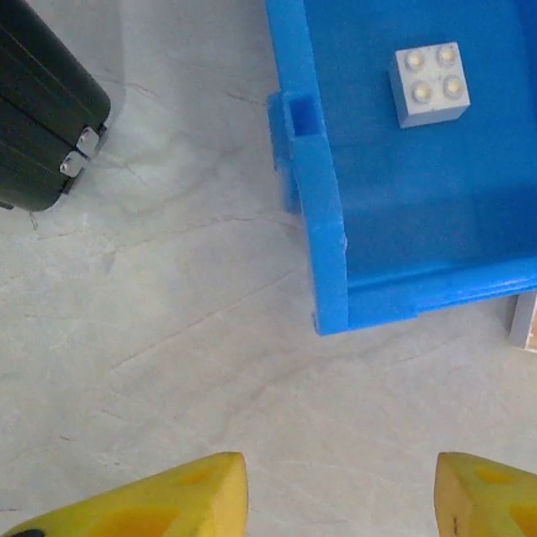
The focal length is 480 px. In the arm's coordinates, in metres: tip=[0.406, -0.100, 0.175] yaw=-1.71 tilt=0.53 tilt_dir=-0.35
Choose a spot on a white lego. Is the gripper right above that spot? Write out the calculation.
White lego: at (427, 74)
Going straight down, the gripper lands at: (302, 385)
Error right in the image: about 0.058 m
Error up in the image: about 0.151 m
Image right, in the arm's axes = (cos(yaw), sin(yaw)) = (cos(-1.71), sin(-1.71)) = (-0.139, -0.990)
Image up, in the arm's axes = (-sin(yaw), cos(yaw)) = (0.990, -0.139)
Move = error right * image right + error up * image up = 0.058 * (-0.139, -0.990) + 0.151 * (0.990, -0.139) = (0.141, -0.078) m
Target = tip + move = (0.406, -0.100) + (0.141, -0.078) = (0.547, -0.178) m
Distance to move = sqrt(0.141^2 + (-0.078)^2) = 0.161 m
Lined up (within 0.02 m)? 0.161 >= 0.02, so no
